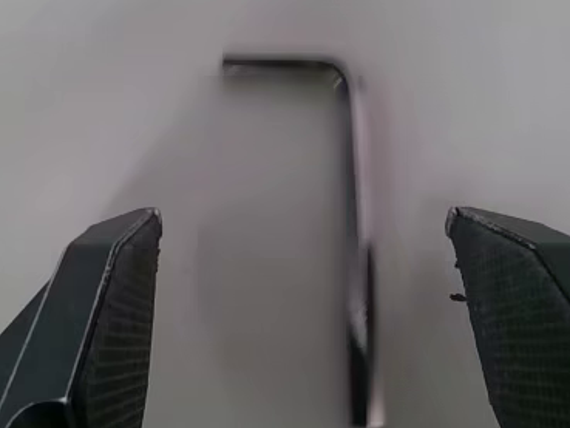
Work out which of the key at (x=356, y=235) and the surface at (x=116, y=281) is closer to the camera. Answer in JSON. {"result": "surface at (x=116, y=281)"}
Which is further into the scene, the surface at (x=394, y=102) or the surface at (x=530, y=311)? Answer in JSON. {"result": "surface at (x=394, y=102)"}
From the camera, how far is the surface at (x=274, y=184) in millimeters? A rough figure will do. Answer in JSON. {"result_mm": 114}
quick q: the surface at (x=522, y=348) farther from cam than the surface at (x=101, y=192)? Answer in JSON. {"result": false}
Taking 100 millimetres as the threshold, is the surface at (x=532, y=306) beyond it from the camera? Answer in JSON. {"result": false}
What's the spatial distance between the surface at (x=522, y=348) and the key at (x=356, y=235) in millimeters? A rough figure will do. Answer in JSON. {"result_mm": 36}
